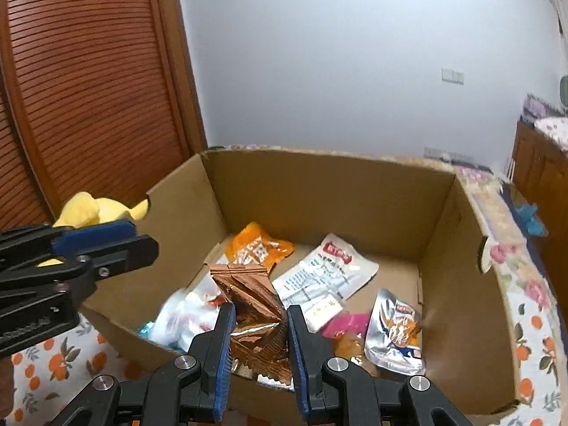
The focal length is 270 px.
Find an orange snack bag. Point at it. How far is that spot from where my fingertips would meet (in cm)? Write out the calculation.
Where the fingertips would meet: pixel (261, 315), depth ~ 12.9 cm
Orange snack bag: pixel (253, 245), depth ~ 32.8 cm
Ahead = object depth - fingertip depth = 32.8 - 12.9 = 19.9 cm
Right of the fingertips ~ -0.9 cm
Down from the fingertips ~ -3.1 cm
Distance = sqrt(ahead**2 + right**2 + down**2) = sqrt(19.9**2 + (-0.9)**2 + (-3.1)**2) = 20.2 cm
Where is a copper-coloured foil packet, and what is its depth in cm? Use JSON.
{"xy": [257, 341], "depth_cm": 11.1}
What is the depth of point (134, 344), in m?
0.152
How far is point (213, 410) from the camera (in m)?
0.064
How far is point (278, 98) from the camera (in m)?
1.821
